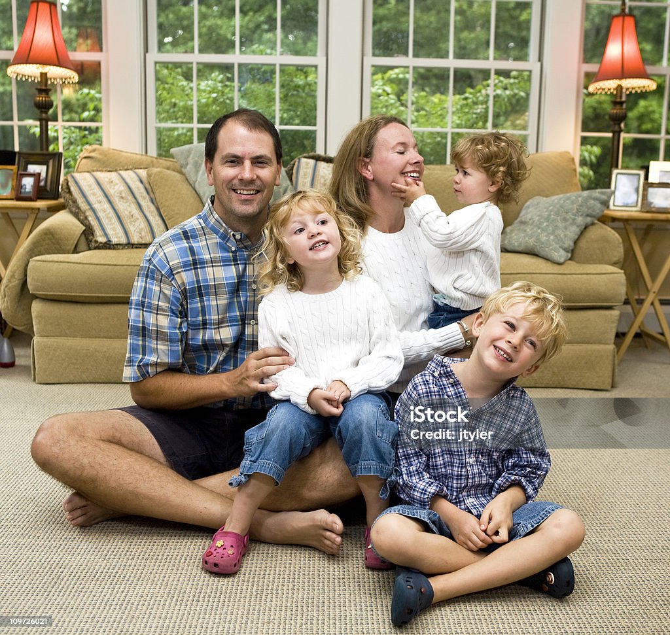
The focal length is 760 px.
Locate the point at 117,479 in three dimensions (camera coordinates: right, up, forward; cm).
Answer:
(-52, -39, 183)

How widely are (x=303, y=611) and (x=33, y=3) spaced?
378 centimetres

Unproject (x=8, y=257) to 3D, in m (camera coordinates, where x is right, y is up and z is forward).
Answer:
(-1.91, 0.35, 4.46)

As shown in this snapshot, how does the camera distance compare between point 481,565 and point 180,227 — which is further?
point 180,227

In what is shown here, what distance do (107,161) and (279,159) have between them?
85.8 inches

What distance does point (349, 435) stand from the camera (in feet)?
5.74

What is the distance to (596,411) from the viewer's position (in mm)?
3127

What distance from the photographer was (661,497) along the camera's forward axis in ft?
7.35

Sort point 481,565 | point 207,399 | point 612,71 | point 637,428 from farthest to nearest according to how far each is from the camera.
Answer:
1. point 612,71
2. point 637,428
3. point 207,399
4. point 481,565

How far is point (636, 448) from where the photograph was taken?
8.84ft

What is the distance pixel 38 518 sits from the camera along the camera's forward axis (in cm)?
202

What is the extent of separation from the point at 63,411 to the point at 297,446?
4.93 ft

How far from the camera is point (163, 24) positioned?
4574mm

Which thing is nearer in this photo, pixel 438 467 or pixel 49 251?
pixel 438 467

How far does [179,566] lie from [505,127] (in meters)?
3.71

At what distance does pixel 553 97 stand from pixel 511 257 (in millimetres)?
1545

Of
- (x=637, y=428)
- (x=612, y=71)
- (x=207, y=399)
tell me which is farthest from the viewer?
(x=612, y=71)

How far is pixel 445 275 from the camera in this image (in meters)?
2.11

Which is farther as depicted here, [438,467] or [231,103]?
[231,103]

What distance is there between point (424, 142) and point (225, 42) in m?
1.35

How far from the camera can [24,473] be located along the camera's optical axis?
2348 mm

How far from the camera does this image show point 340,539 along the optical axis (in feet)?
5.91

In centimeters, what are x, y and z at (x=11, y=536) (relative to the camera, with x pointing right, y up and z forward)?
(-81, -55, 191)
